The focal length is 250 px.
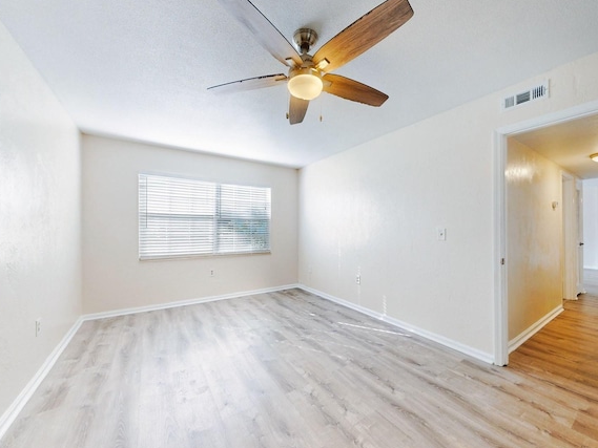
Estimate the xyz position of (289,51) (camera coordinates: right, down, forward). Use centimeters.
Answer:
(-5, -96, 143)

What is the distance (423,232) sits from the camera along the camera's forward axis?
9.18 ft

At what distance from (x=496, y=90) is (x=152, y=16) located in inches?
105

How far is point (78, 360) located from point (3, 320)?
3.29ft

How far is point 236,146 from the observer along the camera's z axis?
368 cm

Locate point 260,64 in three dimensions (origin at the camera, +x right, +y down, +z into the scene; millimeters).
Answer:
(-281, -1167, 1880)

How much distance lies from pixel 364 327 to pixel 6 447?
9.42 ft

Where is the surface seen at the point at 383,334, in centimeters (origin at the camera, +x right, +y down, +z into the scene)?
(96, 125, 282)

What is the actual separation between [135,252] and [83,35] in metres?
2.72

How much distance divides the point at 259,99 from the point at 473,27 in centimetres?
164

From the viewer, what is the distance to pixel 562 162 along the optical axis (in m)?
3.36

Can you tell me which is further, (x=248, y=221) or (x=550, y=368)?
(x=248, y=221)

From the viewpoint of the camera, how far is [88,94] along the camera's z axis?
7.79 ft

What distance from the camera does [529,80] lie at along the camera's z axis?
1999 mm

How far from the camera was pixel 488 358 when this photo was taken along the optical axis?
2206mm

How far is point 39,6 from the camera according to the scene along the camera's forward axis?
146 cm

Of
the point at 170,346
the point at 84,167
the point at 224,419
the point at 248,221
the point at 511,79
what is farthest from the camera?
the point at 248,221

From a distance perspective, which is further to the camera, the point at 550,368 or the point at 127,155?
the point at 127,155

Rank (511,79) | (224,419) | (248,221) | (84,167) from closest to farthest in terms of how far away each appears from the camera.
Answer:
(224,419) < (511,79) < (84,167) < (248,221)

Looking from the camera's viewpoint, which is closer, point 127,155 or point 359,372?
point 359,372

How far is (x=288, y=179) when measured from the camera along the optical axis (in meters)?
4.98

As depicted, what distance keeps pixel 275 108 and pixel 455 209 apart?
2051 millimetres

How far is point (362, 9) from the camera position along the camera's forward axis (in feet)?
4.70
